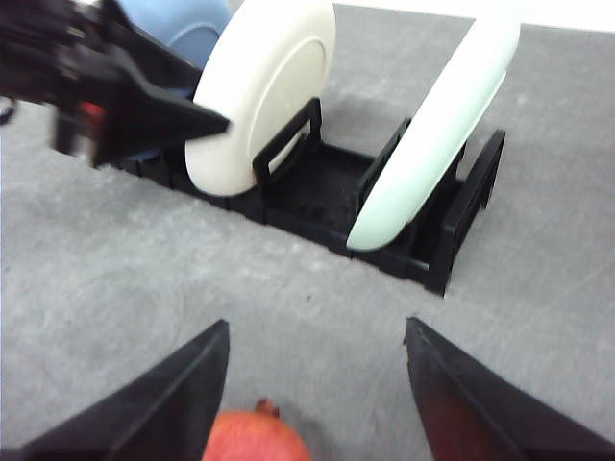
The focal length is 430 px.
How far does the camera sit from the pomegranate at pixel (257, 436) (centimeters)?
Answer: 24.2 cm.
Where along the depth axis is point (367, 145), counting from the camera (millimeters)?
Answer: 477 mm.
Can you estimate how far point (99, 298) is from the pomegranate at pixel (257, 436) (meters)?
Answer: 0.217 m.
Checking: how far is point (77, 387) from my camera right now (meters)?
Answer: 0.328 m.
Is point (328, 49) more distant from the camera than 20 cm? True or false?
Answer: True.
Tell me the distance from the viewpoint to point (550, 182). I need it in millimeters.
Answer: 406 mm.
